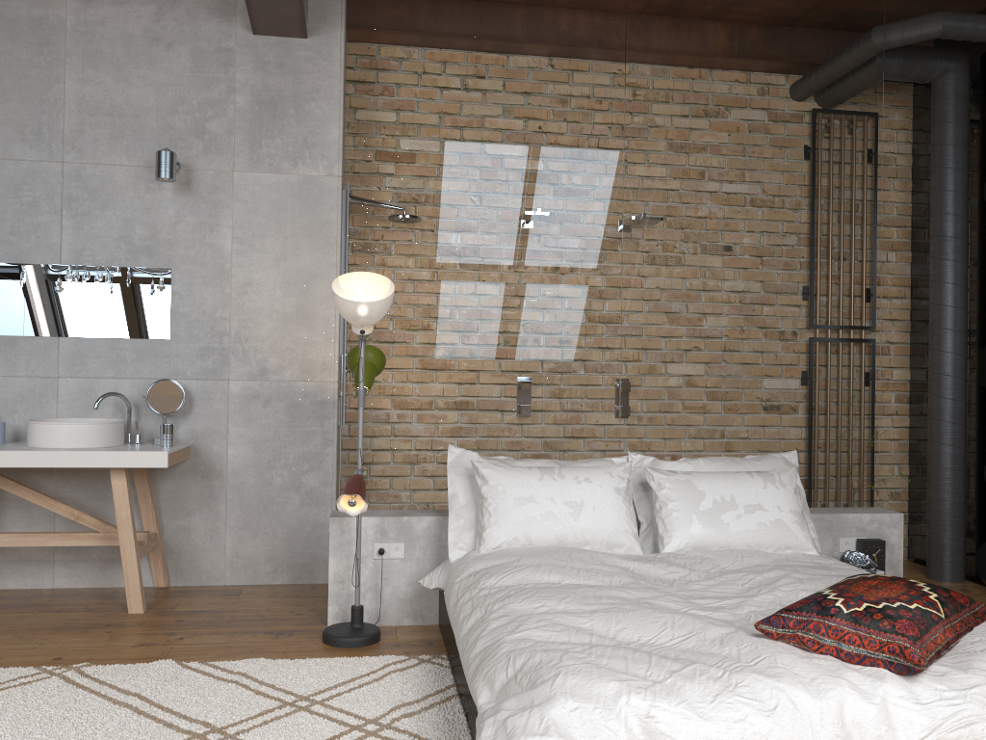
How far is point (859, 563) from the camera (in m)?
3.916
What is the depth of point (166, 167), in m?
4.416
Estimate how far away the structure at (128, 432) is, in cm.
440.0
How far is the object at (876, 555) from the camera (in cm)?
417.8
